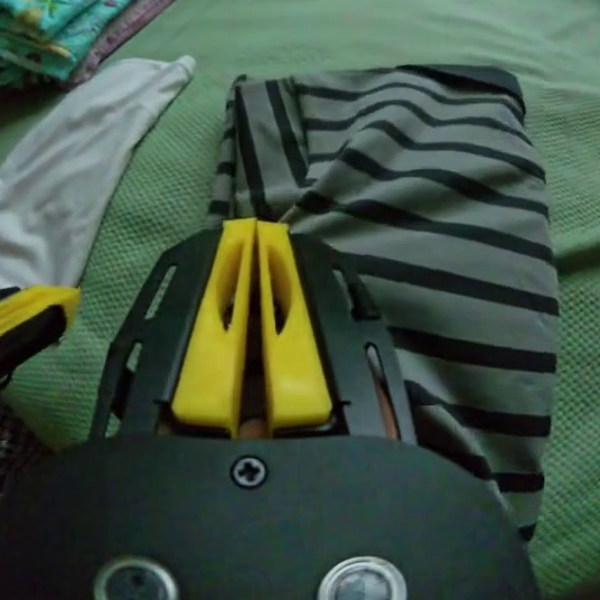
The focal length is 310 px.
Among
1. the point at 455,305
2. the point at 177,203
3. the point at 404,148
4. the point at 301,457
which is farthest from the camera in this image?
the point at 177,203

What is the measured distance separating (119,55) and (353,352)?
2.062ft

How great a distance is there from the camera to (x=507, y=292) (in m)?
0.178

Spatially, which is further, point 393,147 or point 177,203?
point 177,203

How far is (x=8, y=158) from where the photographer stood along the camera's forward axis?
27.8cm

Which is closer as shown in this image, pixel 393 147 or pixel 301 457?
pixel 301 457

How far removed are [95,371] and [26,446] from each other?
1.553 ft

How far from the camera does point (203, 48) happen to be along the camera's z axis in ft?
1.111

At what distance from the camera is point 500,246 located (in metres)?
0.187

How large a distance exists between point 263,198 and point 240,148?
0.051m

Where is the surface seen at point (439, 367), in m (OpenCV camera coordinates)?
(0.080, 0.041, 0.173)

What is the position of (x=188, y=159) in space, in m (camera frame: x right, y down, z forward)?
(-0.103, -0.129, 0.257)

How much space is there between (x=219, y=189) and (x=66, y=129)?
266mm

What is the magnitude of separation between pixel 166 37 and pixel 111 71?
0.510 ft

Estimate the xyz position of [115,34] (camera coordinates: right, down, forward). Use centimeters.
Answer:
(-33.8, -48.3, 37.1)

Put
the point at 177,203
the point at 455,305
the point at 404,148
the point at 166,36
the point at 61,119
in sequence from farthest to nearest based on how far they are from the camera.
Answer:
the point at 166,36 > the point at 61,119 > the point at 177,203 > the point at 404,148 > the point at 455,305

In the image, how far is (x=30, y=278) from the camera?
0.816 feet

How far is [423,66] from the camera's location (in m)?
0.229

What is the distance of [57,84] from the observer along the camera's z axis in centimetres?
34.8

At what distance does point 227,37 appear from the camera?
1.124 feet

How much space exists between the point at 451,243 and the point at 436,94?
148 millimetres

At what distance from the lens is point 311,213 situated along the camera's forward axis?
198mm

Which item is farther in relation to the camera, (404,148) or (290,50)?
(290,50)
